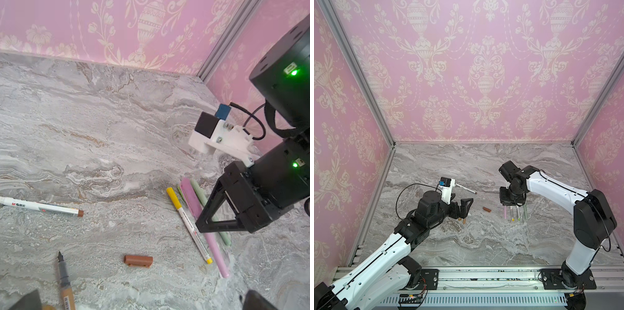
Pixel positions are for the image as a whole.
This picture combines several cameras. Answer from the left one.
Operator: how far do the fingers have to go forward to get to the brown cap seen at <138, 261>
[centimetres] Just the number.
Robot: 15.7
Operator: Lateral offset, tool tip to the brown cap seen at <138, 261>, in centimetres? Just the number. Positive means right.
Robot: -0.3
